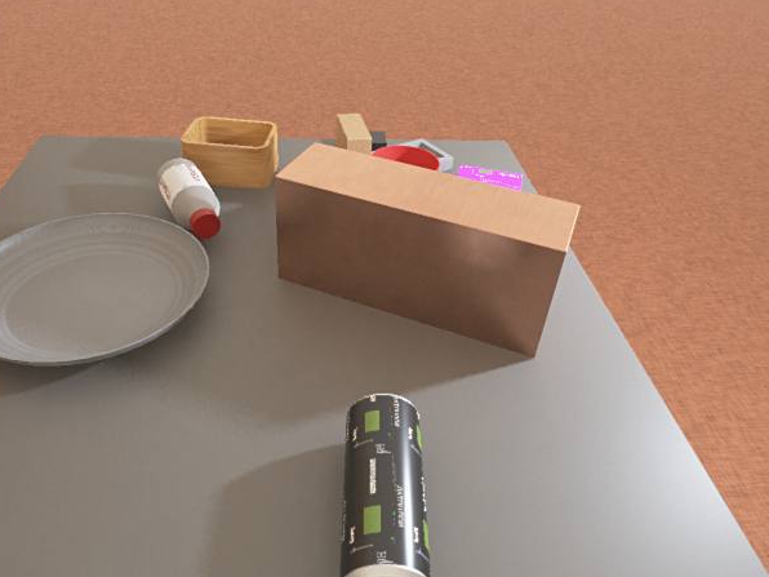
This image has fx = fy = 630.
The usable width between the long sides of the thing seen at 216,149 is 7 cm.
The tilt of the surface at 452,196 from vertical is 90°.
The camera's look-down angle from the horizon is 38°.
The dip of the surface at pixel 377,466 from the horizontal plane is 13°.
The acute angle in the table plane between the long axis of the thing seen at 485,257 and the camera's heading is 72°.
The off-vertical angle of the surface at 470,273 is 0°.
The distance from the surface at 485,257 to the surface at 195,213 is 31 cm.
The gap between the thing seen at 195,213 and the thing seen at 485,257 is 8 cm.
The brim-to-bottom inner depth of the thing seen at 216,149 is 5 cm.
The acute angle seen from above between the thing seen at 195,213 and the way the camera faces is 33°.
